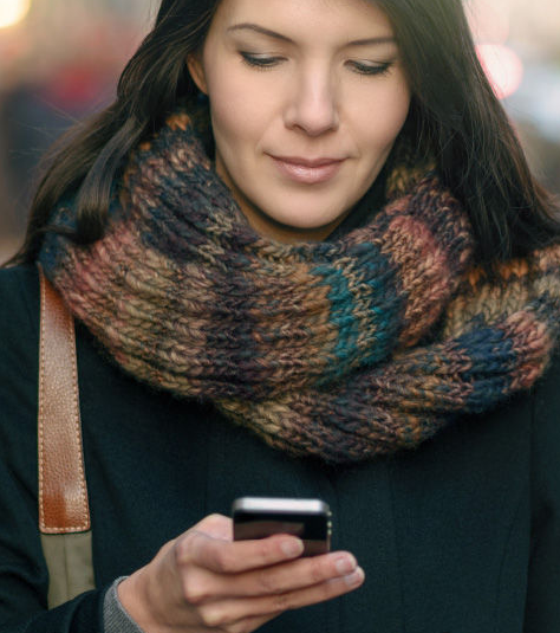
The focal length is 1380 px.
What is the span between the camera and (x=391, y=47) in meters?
2.09

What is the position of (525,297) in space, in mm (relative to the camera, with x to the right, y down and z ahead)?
(384, -30, 2164)

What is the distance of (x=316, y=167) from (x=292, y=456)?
432 mm

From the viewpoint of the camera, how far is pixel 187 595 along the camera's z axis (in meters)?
1.63

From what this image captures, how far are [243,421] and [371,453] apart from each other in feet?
0.64

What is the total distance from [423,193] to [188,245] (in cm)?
41

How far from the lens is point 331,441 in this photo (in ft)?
6.62

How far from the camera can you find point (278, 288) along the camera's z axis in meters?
2.09

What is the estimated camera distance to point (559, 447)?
214cm

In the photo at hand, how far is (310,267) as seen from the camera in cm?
212

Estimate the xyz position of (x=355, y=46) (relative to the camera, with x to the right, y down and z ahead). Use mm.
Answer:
(112, -403, 2061)

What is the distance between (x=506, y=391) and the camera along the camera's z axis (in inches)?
81.8

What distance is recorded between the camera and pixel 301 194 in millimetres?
2101

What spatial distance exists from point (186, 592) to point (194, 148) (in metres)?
0.82

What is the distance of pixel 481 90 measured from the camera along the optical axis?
2232 mm

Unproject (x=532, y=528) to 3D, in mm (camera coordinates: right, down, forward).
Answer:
(391, 328, 2153)

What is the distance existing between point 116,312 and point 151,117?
0.39 m

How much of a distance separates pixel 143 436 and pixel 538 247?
699mm
